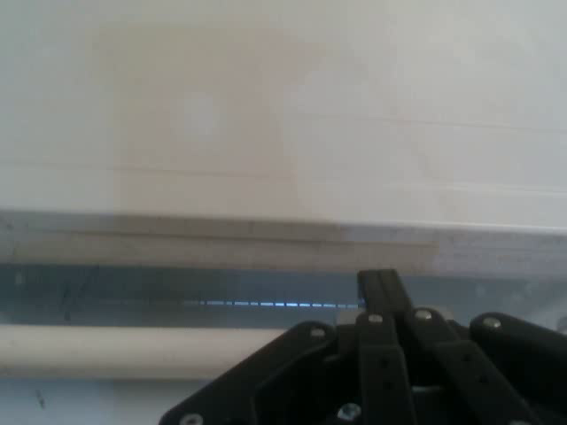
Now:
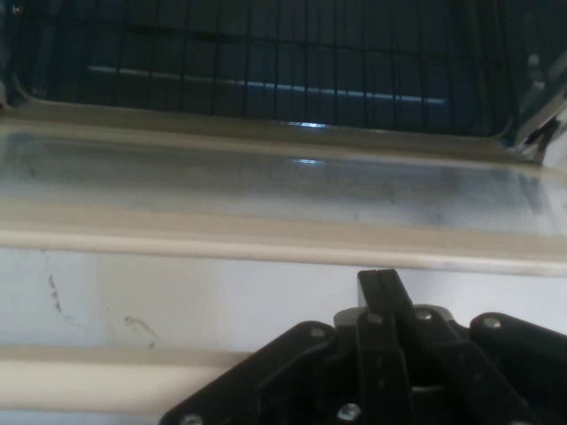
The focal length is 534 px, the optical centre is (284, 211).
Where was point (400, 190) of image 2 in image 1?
hidden
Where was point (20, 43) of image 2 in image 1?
[35, 290]
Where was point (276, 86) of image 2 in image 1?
[259, 303]
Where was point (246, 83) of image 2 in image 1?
[232, 303]
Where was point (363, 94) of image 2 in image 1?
[335, 306]
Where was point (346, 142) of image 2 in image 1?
hidden
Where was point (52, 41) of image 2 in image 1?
[62, 279]
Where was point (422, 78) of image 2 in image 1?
hidden
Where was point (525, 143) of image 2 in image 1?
hidden
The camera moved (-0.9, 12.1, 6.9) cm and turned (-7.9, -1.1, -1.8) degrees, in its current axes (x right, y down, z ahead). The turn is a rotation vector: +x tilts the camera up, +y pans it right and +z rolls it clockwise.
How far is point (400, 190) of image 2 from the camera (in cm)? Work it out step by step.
In image 1: hidden, so can't triangulate
Estimated depth ≈ 44.4 cm
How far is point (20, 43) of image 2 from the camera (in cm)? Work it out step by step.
In image 1: (35, 290)
Lens distortion: small
Without the rotation = (35, 290) rotated by (7.9, 1.1, 1.8) degrees = (49, 208)
Parallax in y = 208 − 43 = 165 px
Pixels from centre = 208 − 211 = -3 px
Depth = (focal length × move down − pixels from centre × move ahead) / parallax = (534 × 12.1 − (-3) × 6.9) / 165 = (6461.4 − (-20.7)) / 165 = 6482.1 / 165 = 39.3 cm
